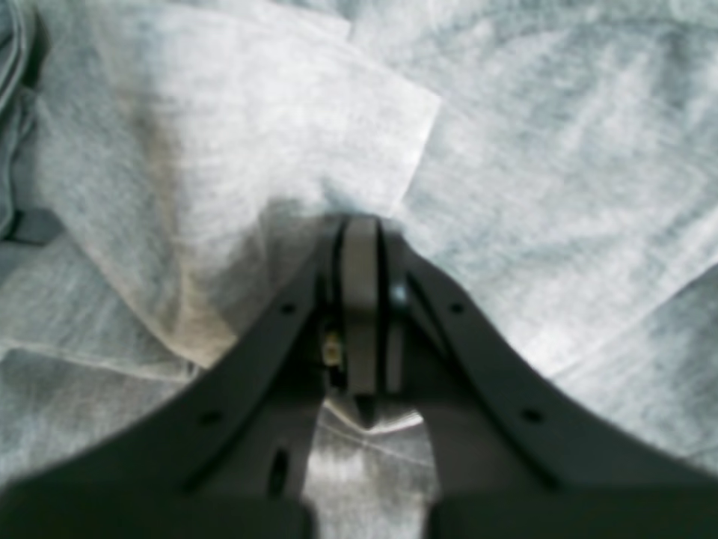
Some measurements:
Prompt: I'd like to know which is nearer the camera: pixel 521,391 or pixel 621,102.
Response: Pixel 521,391.

Prompt: How far away does pixel 461,38 sit from the point where this was shot?
Response: Roughly 11.1 centimeters.

Prompt: quick check: pixel 362,142 or pixel 290,332 closer to cam?
Response: Pixel 290,332.

